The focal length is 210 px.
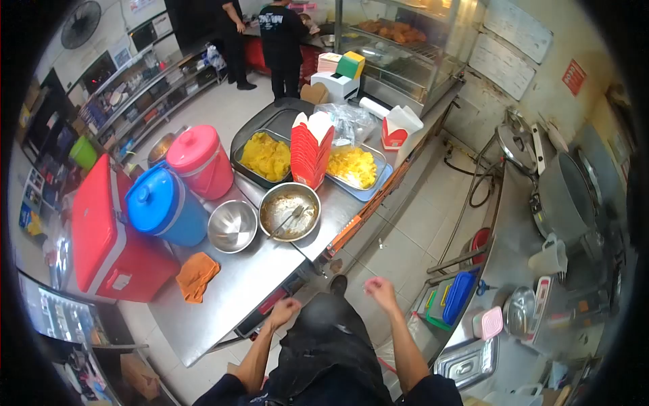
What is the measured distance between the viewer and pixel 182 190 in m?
0.548

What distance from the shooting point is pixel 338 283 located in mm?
1380

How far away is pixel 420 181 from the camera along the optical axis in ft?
5.684

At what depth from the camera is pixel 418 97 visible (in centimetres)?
89.9

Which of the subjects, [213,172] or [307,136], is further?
[213,172]

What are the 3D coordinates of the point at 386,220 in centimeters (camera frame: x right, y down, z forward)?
(46.3, 15.7, 158.0)

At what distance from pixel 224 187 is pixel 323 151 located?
16.91 inches

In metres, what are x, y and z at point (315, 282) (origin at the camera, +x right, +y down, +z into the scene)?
(-0.082, 0.572, 1.370)

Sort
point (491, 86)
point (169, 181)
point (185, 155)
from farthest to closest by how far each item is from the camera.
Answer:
point (491, 86), point (185, 155), point (169, 181)

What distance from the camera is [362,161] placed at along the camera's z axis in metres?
0.820

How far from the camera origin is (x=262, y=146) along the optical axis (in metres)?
0.862

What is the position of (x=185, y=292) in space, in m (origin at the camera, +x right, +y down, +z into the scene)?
(-0.529, 0.343, 0.584)

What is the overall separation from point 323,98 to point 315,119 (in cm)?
38.6

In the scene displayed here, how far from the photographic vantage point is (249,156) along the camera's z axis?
2.721 feet

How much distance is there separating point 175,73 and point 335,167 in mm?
3167

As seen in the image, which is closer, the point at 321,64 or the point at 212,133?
the point at 212,133

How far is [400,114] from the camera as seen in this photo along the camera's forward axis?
703 mm

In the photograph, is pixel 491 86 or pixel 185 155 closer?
pixel 185 155

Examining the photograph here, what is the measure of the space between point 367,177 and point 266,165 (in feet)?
1.306

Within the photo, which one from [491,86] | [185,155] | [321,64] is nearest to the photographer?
[185,155]

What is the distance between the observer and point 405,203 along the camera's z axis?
163.5cm

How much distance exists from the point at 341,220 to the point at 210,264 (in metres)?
0.511

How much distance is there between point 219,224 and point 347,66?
0.909 metres
